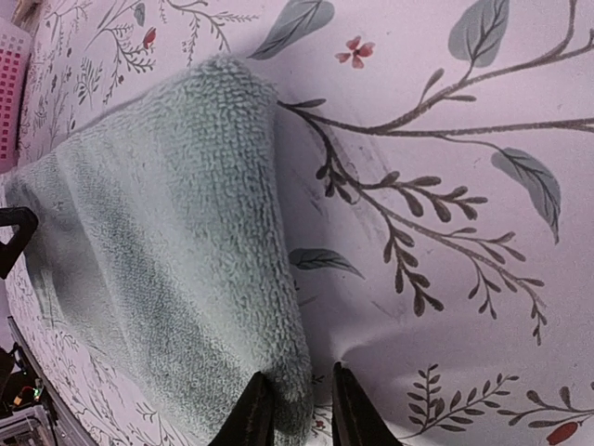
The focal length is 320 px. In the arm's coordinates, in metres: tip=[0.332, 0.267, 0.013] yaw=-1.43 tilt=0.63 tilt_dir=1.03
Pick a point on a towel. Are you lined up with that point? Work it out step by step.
Towel: pixel (177, 242)
Going straight down, the gripper lands at: (302, 383)
Error right in the picture ≈ -0.044 m
Error up in the picture ≈ 0.045 m
Picture right, in the arm's axes = (cos(yaw), sin(yaw)) = (cos(-1.43), sin(-1.43)) = (0.140, -0.990)
Picture up, in the arm's axes = (-sin(yaw), cos(yaw)) = (0.990, 0.140)
Move = error right · picture right + error up · picture up = -0.044 · (0.140, -0.990) + 0.045 · (0.990, 0.140) = (0.038, 0.050) m
Target = tip + move = (0.332, 0.267) + (0.038, 0.050) = (0.370, 0.317) m
Distance to move = √(0.038² + 0.050²) = 0.063 m
Lined up (within 0.02 m)? 0.063 ≥ 0.02, so no
